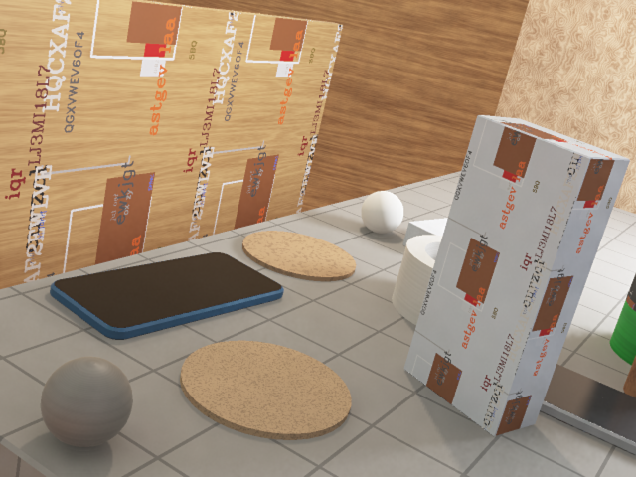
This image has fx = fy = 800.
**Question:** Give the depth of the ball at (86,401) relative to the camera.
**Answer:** Approx. 36.5 cm

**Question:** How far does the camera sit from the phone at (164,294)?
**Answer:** Approx. 54.5 cm

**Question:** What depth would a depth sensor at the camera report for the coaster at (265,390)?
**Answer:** Approx. 46.6 cm

